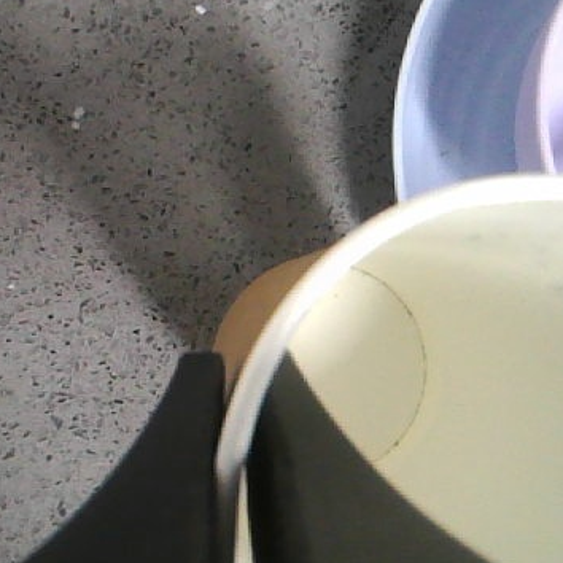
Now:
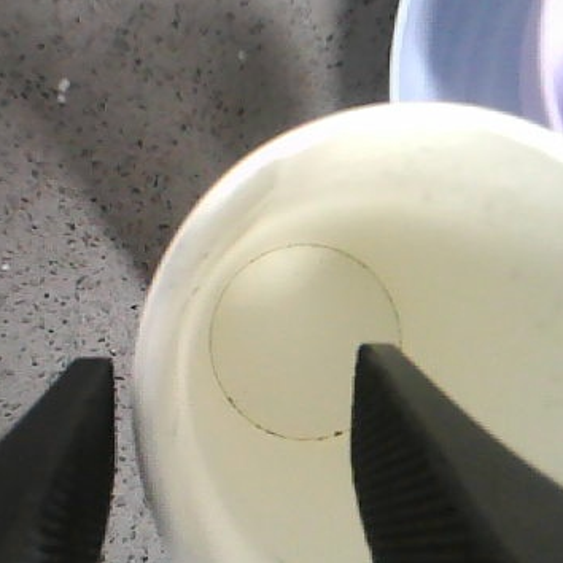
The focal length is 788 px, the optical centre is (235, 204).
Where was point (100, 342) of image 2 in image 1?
[101, 365]
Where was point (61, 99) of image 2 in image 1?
[75, 126]
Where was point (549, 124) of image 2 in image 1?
[545, 171]
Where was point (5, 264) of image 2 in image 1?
[11, 284]
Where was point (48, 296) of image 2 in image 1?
[52, 317]
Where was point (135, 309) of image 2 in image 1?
[137, 333]
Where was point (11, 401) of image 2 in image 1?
[10, 420]
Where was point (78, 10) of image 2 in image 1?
[96, 42]
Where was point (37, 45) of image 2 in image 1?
[54, 73]
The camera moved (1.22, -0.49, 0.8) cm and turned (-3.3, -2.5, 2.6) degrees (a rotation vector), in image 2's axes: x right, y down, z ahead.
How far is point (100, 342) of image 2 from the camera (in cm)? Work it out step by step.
Match in image 1: (101, 365)
Lens distortion: small
Corrected for the turn = (101, 365) rotated by (3.3, 2.5, -2.6) degrees = (144, 322)
Disparity in x = 144 - 100 = 44 px
Pixels from centre = 144 - 235 = -91 px
Depth = (focal length · move right - pixels from centre · move ahead) / disparity = (788 · 1.22 - (-91) · 0.8) / 44 = (961.36 - (-72.8)) / 44 = 1034.16 / 44 = 23.5 cm
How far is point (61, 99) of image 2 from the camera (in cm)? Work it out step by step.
Match in image 1: (75, 126)
Lens distortion: small
Corrected for the turn = (75, 126) rotated by (3.3, 2.5, -2.6) degrees = (105, 87)
Disparity in x = 105 - 61 = 44 px
Pixels from centre = 105 - 235 = -130 px
Depth = (focal length · move right - pixels from centre · move ahead) / disparity = (788 · 1.22 - (-130) · 0.8) / 44 = (961.36 - (-104)) / 44 = 1065.36 / 44 = 24.2 cm
